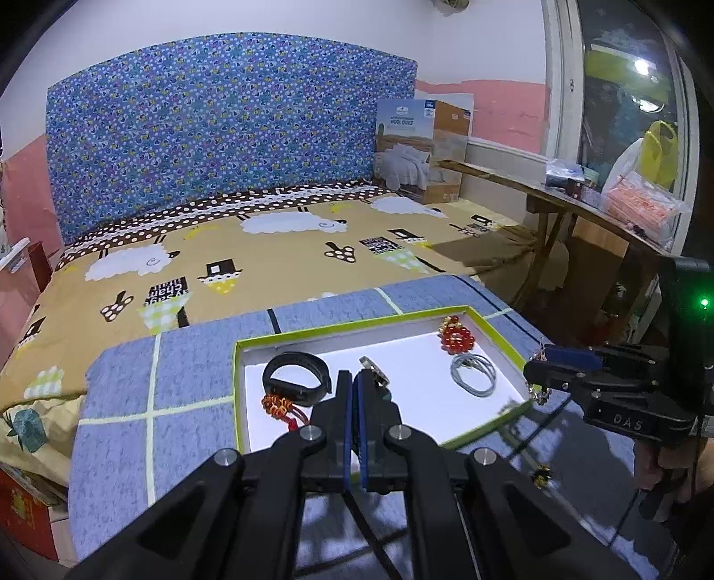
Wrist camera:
How far into the scene is the silver coil at pixel column 473, row 374, counting from the camera (centimetres)? -> Roughly 27.4 cm
How far into the scene is the spot at column 210, row 378, counting from the camera (centimetres)? -> Roughly 24.9 cm
How far into the scene is the green-rimmed white tray at pixel column 241, row 357, counting from the camera (centimetres)? -> Roughly 25.3 cm
How far into the scene is the sheep-print cover at pixel column 267, row 250, counting from the camera (centimetres)? -> Roughly 67.9 cm
How far into the scene is the spot at column 205, row 457, counting from the camera (centimetres)? -> Roughly 17.8 cm
How far into the scene is the gold trinket at pixel column 542, row 475, counting from the camera (centimetres)? -> Roughly 16.6 cm
